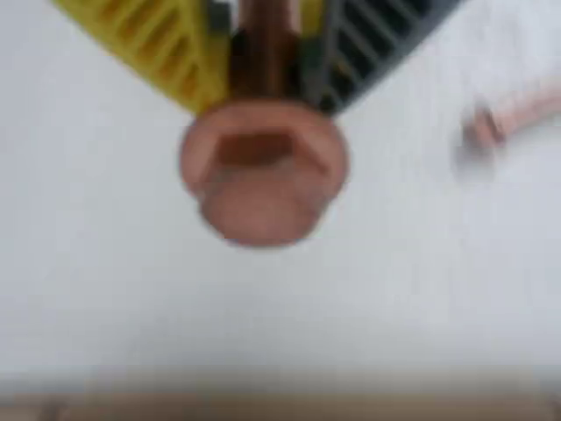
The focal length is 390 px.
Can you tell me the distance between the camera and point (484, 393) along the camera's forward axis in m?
0.290

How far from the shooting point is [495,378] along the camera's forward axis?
0.291m

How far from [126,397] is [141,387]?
14 millimetres

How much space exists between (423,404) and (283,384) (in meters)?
0.104

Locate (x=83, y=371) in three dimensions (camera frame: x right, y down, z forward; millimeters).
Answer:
(-156, 128, 316)

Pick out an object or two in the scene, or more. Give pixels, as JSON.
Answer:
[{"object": "copper bolt", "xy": [264, 171]}]

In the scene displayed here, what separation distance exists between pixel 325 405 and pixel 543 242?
0.677 feet

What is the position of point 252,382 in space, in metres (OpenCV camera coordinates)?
(-0.021, 0.132, 0.305)

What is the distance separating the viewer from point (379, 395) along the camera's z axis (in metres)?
0.295

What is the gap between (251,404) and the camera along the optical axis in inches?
11.88

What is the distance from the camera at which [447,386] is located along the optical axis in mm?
293

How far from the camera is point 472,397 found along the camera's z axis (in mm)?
289

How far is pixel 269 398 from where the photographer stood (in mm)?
301

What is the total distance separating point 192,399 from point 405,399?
0.526ft

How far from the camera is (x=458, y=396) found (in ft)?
0.953
